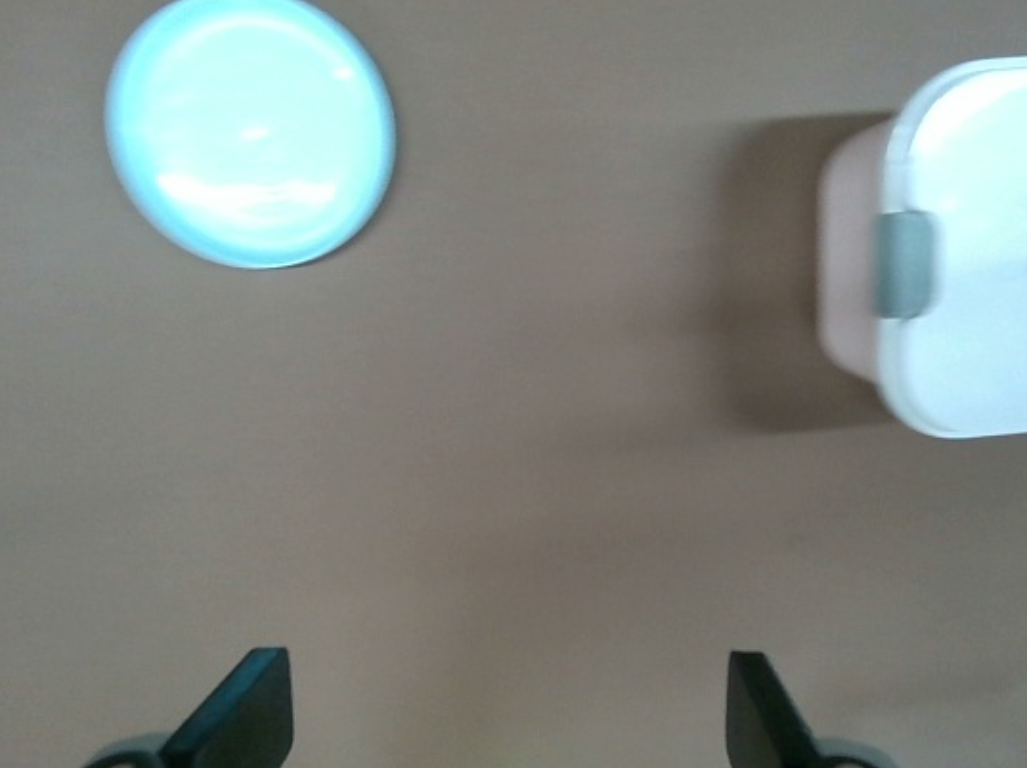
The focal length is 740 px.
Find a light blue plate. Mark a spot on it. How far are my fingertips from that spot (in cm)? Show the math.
Where the fingertips would meet: at (508, 693), depth: about 16.4 cm
Light blue plate: at (249, 109), depth: about 52.0 cm
Forward = object depth - fingertip depth = 52.0 - 16.4 = 35.6 cm
Right of the fingertips: about -20.5 cm
Down from the fingertips: about -27.7 cm
Straight-line distance = sqrt(forward^2 + right^2 + down^2) = sqrt(35.6^2 + (-20.5)^2 + (-27.7)^2) = 49.5 cm
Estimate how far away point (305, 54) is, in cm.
51.6
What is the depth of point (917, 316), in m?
0.465
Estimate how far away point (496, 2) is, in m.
0.534
